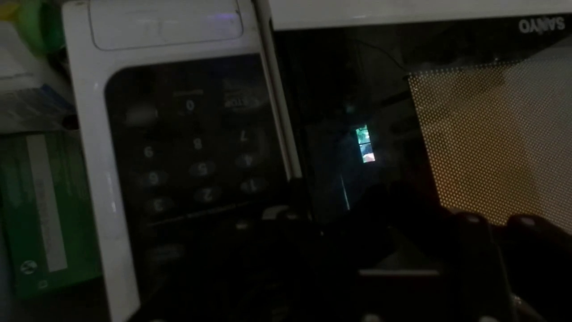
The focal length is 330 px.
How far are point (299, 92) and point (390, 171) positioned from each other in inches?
2.59

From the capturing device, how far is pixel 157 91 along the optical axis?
0.16 meters

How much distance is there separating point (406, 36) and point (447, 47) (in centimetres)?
3.1

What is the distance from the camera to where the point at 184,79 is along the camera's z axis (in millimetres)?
166

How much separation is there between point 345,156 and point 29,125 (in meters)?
0.23

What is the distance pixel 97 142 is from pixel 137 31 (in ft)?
0.19

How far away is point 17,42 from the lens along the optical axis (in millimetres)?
178

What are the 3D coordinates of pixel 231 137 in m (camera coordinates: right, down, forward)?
(-0.029, -0.013, 0.168)

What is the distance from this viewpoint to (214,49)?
0.565 ft

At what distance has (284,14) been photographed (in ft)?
0.56

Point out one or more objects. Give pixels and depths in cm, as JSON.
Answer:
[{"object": "green box", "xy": [58, 224], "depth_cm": 28.8}, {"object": "dark keypad", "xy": [192, 130], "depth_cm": 16.3}, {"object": "blank pale panel", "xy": [165, 24], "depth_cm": 16.8}, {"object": "door", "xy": [340, 89], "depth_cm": 17.5}]

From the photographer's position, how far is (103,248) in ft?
0.48

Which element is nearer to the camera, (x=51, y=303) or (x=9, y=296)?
(x=9, y=296)

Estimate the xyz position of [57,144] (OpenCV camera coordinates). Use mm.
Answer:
(-204, -15, 291)

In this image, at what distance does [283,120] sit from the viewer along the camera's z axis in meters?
0.17

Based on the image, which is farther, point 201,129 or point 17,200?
point 17,200

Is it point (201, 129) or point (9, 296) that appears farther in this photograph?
point (9, 296)

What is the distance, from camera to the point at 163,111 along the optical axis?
0.16 m
